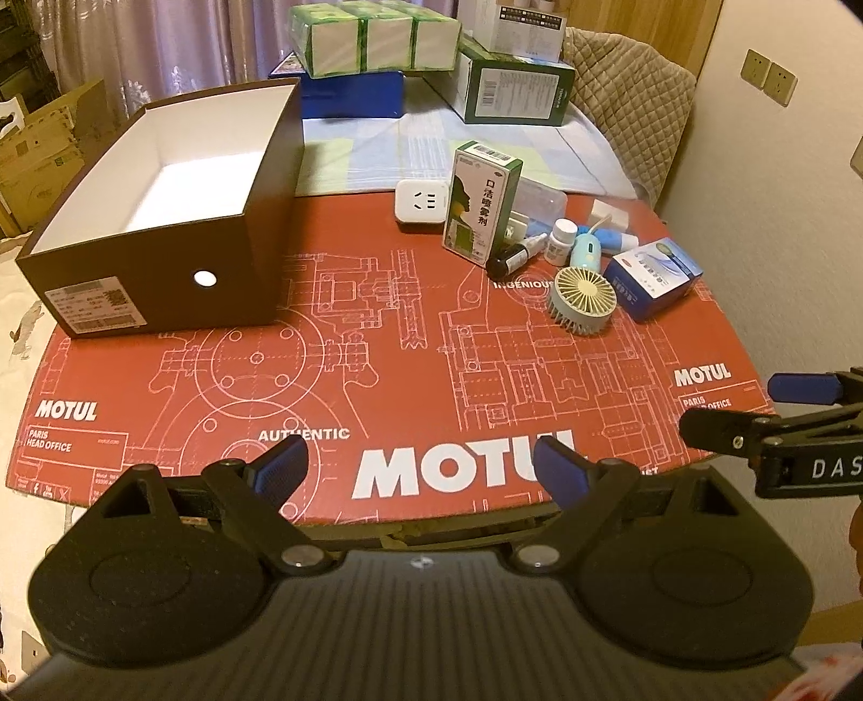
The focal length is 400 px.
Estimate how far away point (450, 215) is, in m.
0.38
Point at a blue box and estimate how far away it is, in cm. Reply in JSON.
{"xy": [652, 280], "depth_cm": 35.6}
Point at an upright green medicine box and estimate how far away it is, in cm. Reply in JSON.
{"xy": [479, 203], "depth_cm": 35.1}
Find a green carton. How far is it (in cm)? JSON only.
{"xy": [512, 91], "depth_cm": 57.6}
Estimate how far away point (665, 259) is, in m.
0.38
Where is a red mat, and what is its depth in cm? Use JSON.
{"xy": [377, 377], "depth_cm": 31.4}
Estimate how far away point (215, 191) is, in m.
0.45
